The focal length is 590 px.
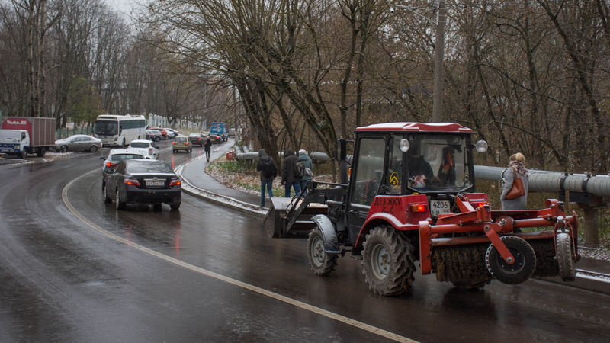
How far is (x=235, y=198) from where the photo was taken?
20.8 meters

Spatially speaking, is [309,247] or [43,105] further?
[43,105]

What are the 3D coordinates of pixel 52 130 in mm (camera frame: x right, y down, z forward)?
(-20162, -3254, 47125)

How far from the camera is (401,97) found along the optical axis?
2045 centimetres

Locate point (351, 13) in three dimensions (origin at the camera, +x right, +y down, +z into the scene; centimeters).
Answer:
(143, -491, 1833)

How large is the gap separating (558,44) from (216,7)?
10.9 metres

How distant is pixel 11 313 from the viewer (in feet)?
22.1

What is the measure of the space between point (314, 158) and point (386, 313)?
23.8m

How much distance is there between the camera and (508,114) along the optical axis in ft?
62.5

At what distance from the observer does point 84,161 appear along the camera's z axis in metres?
41.4

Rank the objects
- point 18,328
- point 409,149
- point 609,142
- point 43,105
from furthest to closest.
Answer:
point 43,105
point 609,142
point 409,149
point 18,328

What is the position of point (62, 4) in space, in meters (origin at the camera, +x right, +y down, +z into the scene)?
(-23.29, -16.03, 56.84)

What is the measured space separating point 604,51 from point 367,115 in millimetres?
11650

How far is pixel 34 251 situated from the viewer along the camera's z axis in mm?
10656

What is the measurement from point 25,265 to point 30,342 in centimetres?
400

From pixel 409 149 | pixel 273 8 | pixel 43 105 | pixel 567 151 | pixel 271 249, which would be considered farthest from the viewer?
pixel 43 105

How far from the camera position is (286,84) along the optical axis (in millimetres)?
19562

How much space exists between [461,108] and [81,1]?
2167 inches

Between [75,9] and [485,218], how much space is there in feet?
216

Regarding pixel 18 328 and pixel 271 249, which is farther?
pixel 271 249

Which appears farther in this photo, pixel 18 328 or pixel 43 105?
pixel 43 105

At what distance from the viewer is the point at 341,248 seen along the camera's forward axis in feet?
31.1

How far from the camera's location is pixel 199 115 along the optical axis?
29188 millimetres
